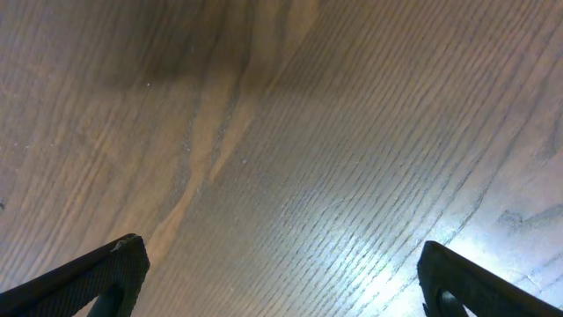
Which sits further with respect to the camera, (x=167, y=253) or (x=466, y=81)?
(x=167, y=253)

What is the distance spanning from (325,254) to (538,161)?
0.518ft

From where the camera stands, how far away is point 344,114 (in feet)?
0.641

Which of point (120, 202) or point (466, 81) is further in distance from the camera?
point (120, 202)

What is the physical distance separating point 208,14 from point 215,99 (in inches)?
2.25

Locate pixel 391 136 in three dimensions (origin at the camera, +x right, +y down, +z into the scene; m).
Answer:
(0.077, -0.014, 0.195)

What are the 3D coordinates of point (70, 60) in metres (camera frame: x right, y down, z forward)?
(-0.152, -0.071, 0.206)

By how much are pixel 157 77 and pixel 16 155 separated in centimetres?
13.5

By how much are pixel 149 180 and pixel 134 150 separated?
2.5 centimetres

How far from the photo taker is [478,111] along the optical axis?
0.614 feet

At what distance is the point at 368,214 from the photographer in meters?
0.205

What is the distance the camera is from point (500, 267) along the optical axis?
0.203 m

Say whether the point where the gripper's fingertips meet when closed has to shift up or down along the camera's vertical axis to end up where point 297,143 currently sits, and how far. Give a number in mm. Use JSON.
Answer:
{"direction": "up", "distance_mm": 45}

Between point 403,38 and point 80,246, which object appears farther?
point 80,246

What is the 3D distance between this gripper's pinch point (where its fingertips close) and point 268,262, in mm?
133

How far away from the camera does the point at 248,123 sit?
0.203 metres

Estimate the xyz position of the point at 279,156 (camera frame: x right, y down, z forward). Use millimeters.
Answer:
(0, -1, 204)

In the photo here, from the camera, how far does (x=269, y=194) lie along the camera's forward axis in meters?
0.210

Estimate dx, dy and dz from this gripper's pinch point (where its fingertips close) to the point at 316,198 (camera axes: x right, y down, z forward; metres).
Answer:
(0.027, -0.005, 0.112)

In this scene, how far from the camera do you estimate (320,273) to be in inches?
8.52

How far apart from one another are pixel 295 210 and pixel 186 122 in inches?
4.02

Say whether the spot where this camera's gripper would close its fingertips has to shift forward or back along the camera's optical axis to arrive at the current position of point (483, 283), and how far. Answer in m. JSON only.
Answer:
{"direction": "back", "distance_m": 0.028}

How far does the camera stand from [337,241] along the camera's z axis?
211mm

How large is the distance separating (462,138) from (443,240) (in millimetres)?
74

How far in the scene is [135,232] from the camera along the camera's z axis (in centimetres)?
22.5
